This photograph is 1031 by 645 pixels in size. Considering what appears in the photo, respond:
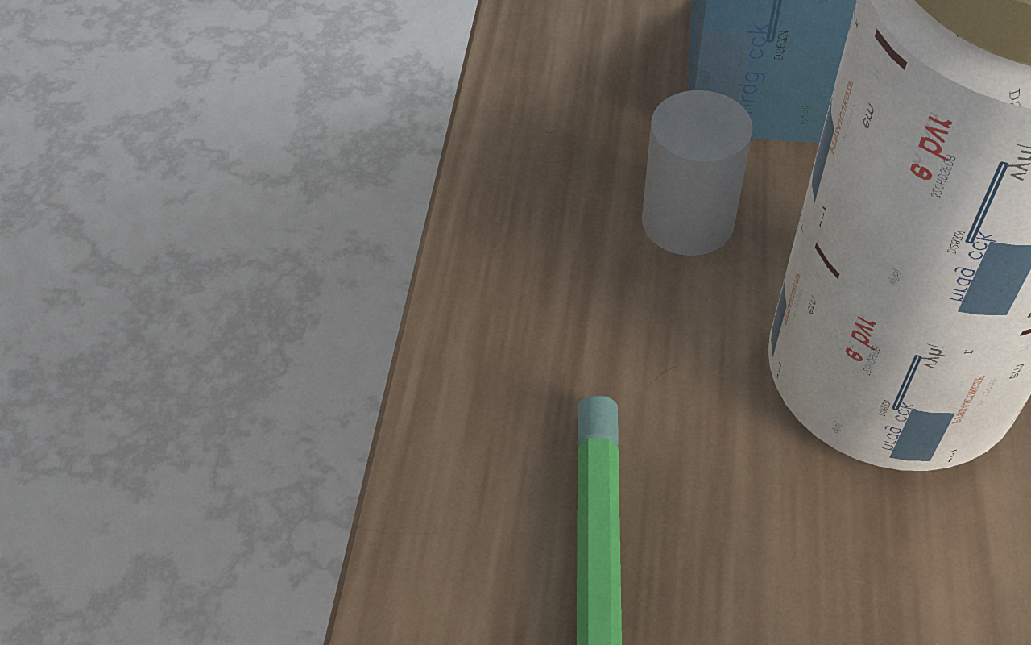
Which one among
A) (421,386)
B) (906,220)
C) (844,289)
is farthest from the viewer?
(421,386)

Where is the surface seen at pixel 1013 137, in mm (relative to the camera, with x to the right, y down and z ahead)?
(88, -33, 209)

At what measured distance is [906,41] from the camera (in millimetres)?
213

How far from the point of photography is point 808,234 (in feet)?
0.90

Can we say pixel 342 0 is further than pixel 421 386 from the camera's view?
Yes

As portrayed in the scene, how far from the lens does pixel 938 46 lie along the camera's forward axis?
20.9 centimetres

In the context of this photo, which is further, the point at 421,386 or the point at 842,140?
the point at 421,386

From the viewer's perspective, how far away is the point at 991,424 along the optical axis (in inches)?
11.33

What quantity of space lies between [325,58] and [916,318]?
5.252 feet

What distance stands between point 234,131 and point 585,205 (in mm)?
1394

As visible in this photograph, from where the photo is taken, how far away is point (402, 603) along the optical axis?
0.29m

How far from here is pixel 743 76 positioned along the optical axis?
35.9cm

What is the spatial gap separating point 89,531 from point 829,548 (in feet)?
3.81

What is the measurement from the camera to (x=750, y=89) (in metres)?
0.36

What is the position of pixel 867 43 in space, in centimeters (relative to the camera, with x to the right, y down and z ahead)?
(6.7, -5.3, 22.5)

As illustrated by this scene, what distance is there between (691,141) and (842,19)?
6.0 centimetres

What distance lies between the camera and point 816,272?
27.3cm

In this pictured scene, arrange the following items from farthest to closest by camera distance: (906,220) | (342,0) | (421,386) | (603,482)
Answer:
(342,0) > (421,386) > (603,482) > (906,220)

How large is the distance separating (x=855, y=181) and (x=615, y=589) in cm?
11.1

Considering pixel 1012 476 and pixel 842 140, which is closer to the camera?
pixel 842 140

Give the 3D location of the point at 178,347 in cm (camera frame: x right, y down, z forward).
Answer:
(-41.6, 3.0, 145.0)

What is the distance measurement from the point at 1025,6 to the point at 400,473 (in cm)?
18.8

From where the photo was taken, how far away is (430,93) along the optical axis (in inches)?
67.31
